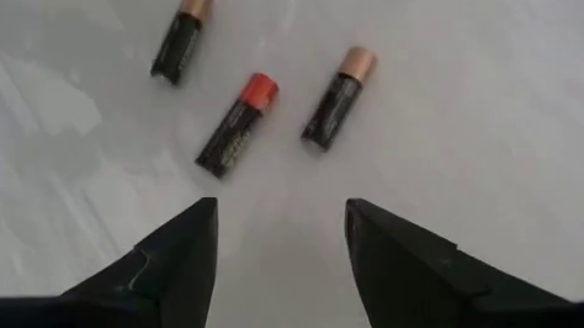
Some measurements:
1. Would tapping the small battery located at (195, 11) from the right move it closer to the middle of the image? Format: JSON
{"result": "no"}
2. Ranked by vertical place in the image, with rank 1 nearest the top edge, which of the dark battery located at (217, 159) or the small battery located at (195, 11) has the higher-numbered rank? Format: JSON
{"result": "the dark battery"}
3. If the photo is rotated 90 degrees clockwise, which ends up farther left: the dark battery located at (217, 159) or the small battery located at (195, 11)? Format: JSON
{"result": "the dark battery"}
